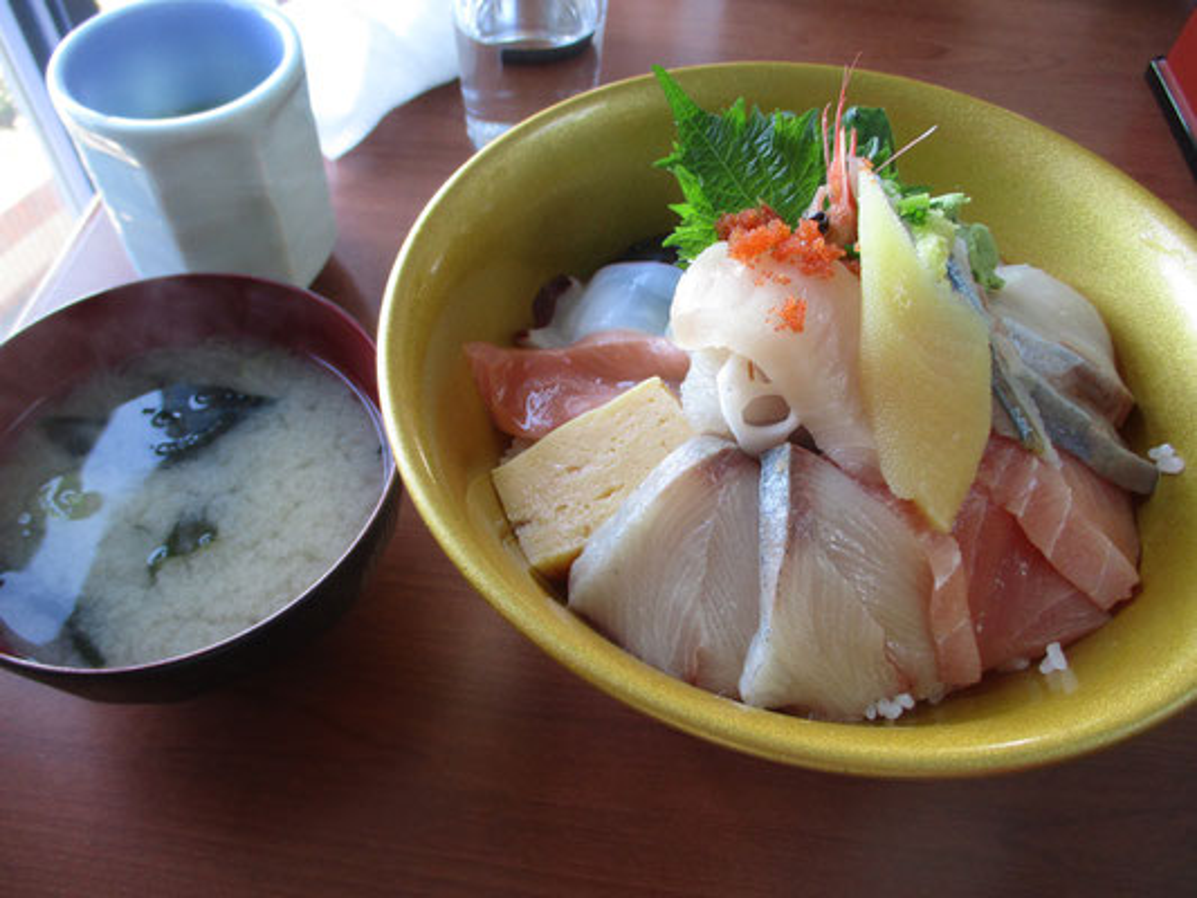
Which is the closer of the two, the raw fish slice seen at (836, 596) or the seaweed in soup seen at (196, 416)?
a: the seaweed in soup
b: the raw fish slice
b: the raw fish slice
What's the range from the camera to the green leaf garnish seen at (737, 165)?
a: 0.359 metres
b: 1.341 metres
c: 2.591 metres
d: 0.694 metres
a: 0.359 metres
which is deeper the surface at (1155, 367) or the surface at (962, 629)
a: the surface at (962, 629)
b: the surface at (1155, 367)
b: the surface at (1155, 367)
Using depth, how far is the seaweed in soup seen at (196, 416) from the surface at (124, 414)?
a: 0.033 metres
b: 0.019 metres
b: 0.019 metres
Tell me if the orange fish roe seen at (778, 241) is beyond 0.2 metres from the camera.
a: No
b: Yes
b: Yes
